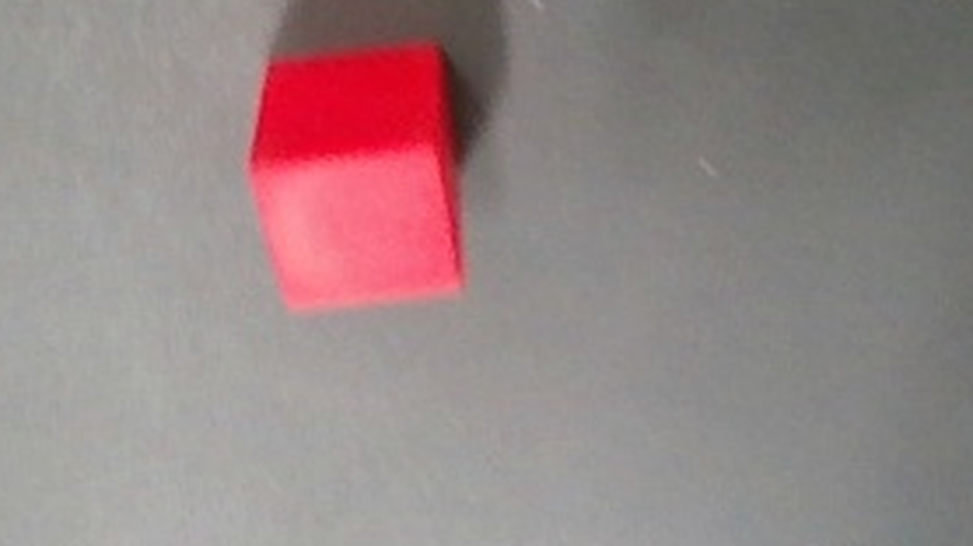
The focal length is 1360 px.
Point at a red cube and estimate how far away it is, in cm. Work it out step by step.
Location: (355, 180)
Edge pixels: (342, 51), (369, 305)
Apparent size = √((369 - 342)² + (305 - 51)²) = 255 px
Actual size ≈ 4.9 cm
Distance from the camera = focal length · actual size / apparent size = 1360 · 4.9 / 255 = 26.1 cm
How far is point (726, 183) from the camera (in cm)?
28.8
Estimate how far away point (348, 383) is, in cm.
32.1
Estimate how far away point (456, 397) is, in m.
0.325
